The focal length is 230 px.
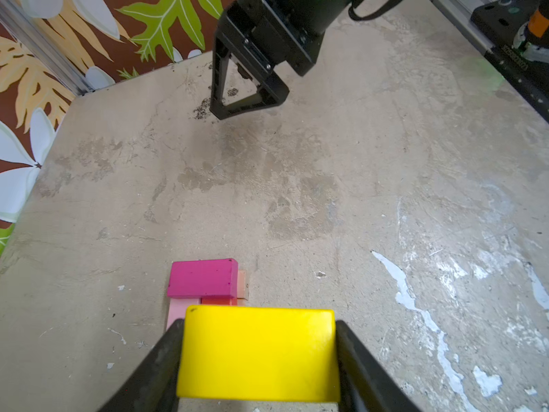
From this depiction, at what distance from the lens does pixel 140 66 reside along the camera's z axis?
53.1 centimetres

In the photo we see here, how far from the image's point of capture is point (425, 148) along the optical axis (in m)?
0.27

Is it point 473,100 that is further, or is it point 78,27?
point 78,27

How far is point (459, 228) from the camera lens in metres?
0.22

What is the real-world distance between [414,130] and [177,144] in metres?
0.32

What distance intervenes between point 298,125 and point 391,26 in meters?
0.22

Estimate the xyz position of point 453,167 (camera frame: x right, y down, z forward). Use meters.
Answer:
(0.182, -0.037, 0.249)

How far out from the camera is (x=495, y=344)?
18.3 cm

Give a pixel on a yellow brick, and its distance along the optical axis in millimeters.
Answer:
(257, 353), 86 millimeters

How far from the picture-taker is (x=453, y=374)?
179 mm

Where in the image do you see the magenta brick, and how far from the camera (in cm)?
(202, 278), 19.8 cm

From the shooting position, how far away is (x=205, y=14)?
18.23 inches

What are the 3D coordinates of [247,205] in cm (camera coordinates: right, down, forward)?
(-3.3, -0.1, 27.4)

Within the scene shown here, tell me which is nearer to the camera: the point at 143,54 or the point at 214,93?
the point at 214,93

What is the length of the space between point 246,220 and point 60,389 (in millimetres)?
246

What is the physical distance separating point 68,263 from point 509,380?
17.81 inches

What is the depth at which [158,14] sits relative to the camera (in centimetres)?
45.1

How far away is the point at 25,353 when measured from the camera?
9.61 inches

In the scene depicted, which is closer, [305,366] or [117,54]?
[305,366]
